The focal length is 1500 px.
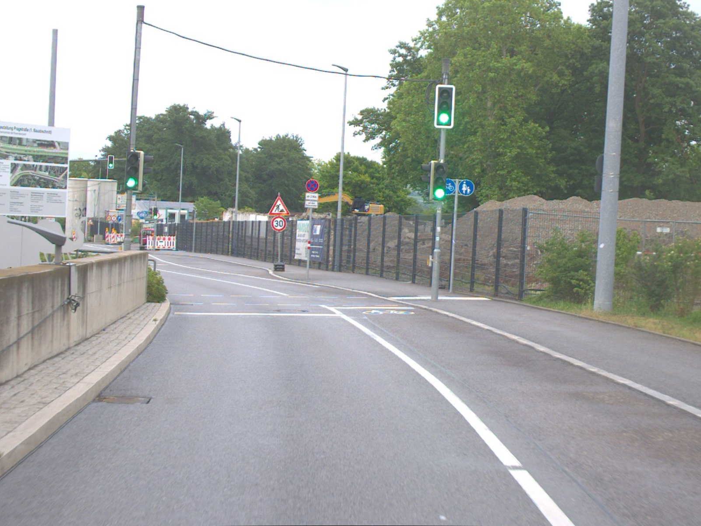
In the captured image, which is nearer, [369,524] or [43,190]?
[369,524]

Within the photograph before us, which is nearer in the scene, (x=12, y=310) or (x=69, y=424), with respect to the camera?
(x=69, y=424)

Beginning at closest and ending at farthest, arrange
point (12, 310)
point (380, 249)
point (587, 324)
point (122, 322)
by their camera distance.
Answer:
point (12, 310) < point (122, 322) < point (587, 324) < point (380, 249)

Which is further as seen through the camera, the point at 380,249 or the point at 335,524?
the point at 380,249

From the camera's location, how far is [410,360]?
60.8 ft

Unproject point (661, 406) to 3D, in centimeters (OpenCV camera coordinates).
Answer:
(281, 129, 1359)

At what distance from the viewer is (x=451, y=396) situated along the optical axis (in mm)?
14342

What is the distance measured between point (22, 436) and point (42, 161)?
40.5 metres

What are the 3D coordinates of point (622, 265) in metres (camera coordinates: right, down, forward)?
(5.16, 0.05, 28.55)

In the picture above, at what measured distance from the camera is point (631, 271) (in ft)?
99.3

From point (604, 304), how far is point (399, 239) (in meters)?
23.2

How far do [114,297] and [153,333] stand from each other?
72 cm

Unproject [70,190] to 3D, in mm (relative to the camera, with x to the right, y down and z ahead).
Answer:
(-9462, -2422, 50633)

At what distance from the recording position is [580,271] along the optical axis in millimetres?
31767

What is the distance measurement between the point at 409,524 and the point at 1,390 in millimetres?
5400

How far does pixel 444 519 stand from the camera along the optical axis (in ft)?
27.0

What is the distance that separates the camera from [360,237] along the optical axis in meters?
57.1

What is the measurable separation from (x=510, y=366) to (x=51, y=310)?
5569mm

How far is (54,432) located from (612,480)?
12.9ft

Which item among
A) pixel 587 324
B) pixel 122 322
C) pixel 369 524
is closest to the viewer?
pixel 369 524

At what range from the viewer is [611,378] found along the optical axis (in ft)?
52.9

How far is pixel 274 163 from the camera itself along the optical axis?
57712 millimetres

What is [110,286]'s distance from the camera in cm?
1980
